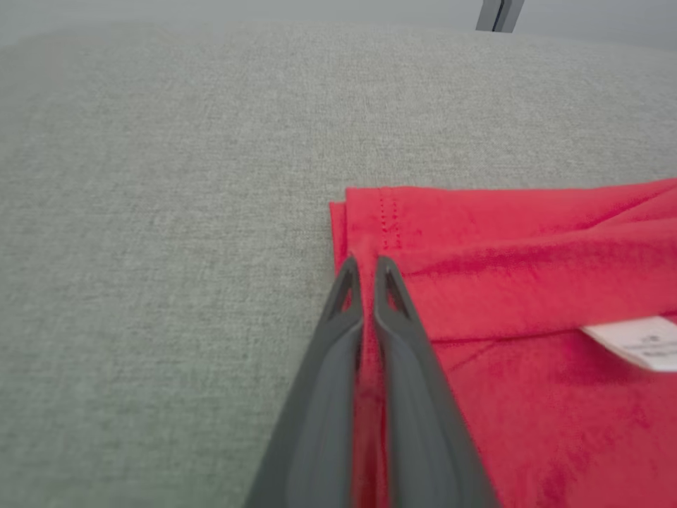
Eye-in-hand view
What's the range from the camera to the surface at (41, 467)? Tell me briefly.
3.7 inches.
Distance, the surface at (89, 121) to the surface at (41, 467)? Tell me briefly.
Close to 6.2 inches.
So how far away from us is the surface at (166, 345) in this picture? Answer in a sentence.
I'd say 4.4 inches.
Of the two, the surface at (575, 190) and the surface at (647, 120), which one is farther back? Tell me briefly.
The surface at (647, 120), by depth.
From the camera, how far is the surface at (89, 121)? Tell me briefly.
7.2 inches.
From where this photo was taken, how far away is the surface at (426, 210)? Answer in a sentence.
I'd estimate 5.0 inches.
